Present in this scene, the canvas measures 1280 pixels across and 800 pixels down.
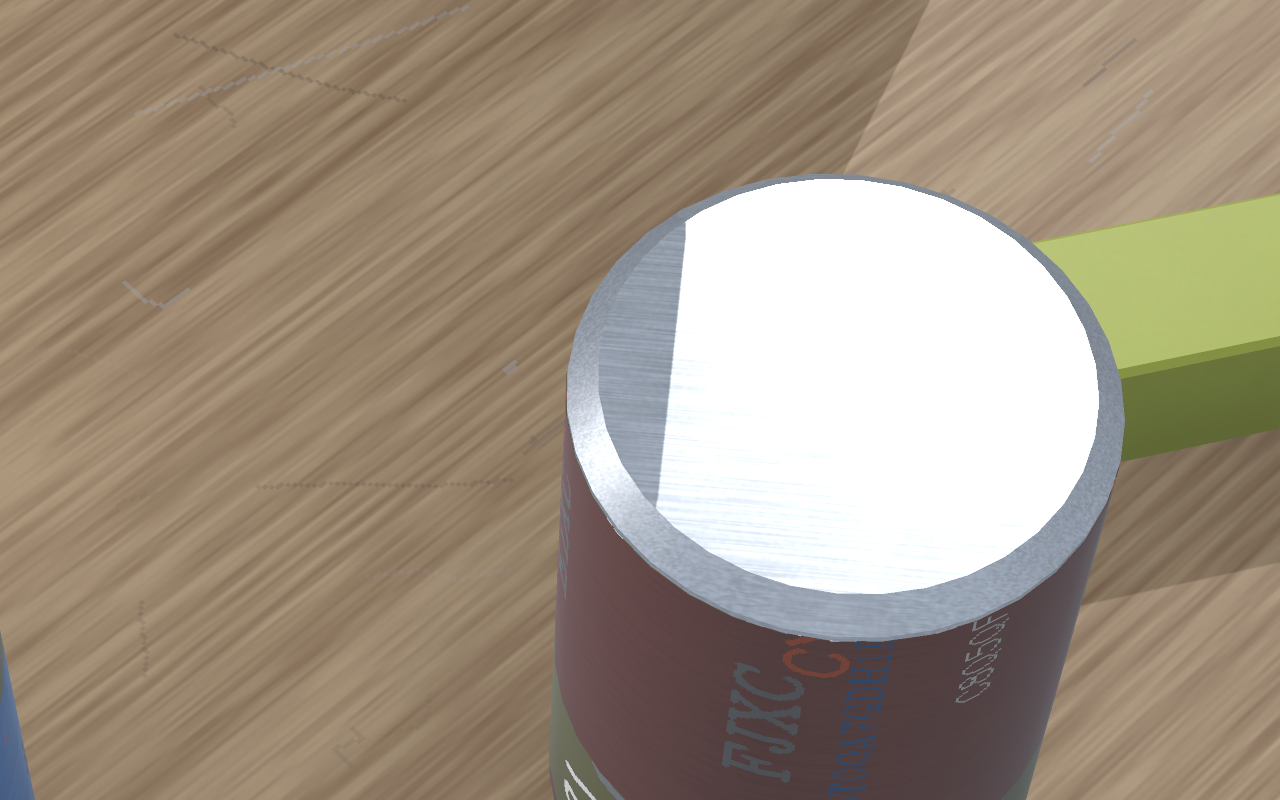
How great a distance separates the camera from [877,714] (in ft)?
1.55

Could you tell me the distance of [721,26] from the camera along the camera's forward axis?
65.0 centimetres

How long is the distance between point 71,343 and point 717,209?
6.22 inches

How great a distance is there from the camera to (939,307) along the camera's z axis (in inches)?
18.94

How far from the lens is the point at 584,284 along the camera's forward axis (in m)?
0.62

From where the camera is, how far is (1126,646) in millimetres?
581

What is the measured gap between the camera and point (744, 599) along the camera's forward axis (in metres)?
0.46

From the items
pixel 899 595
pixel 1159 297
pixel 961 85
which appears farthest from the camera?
pixel 961 85

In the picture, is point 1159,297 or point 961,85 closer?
point 1159,297

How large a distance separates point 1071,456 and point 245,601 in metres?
0.16

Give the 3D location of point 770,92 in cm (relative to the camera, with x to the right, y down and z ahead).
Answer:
(2.3, -5.5, 64.2)

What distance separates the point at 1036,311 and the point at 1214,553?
0.404 feet

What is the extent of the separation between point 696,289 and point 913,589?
5.3cm

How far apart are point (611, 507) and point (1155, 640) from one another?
14.7 cm

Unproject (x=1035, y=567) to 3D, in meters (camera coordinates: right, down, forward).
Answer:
(0.051, 0.021, 0.462)

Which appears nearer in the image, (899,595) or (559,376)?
(899,595)

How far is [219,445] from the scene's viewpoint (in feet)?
1.95

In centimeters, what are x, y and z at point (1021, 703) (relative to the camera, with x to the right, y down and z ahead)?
(5.2, 4.1, 49.3)

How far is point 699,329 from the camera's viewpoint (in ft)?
1.57

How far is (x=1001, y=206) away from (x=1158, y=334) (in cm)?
5.8

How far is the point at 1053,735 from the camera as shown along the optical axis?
1.874 ft

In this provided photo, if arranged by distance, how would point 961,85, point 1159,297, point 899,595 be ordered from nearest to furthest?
point 899,595 < point 1159,297 < point 961,85

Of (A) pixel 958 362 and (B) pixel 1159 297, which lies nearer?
(A) pixel 958 362
